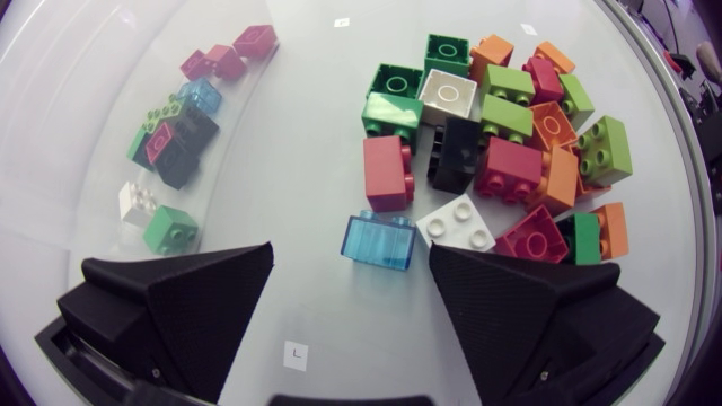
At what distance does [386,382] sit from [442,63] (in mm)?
201

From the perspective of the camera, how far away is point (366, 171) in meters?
0.124

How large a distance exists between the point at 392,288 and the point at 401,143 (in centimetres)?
7.8

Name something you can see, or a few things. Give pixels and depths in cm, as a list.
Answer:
- translucent blue brick [379,239]: 11.2 cm

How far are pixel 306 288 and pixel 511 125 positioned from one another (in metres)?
0.148

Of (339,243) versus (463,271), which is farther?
(339,243)

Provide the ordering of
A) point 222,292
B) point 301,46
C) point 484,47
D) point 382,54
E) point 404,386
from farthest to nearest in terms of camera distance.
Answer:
1. point 301,46
2. point 382,54
3. point 484,47
4. point 404,386
5. point 222,292

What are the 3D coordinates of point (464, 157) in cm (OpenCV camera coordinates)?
(5.6, -1.3, 11.6)

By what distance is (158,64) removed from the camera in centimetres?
10.1

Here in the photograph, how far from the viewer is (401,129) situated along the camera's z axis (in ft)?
0.433

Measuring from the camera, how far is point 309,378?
119 millimetres

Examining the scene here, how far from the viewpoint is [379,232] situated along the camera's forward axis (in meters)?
0.113

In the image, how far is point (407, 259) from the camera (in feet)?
0.348

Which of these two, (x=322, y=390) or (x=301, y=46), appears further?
(x=301, y=46)

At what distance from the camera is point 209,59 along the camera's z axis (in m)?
0.141

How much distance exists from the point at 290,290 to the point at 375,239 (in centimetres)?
6.7

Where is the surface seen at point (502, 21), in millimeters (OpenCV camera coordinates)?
(154, -164, 186)

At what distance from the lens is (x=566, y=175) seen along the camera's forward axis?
0.100m
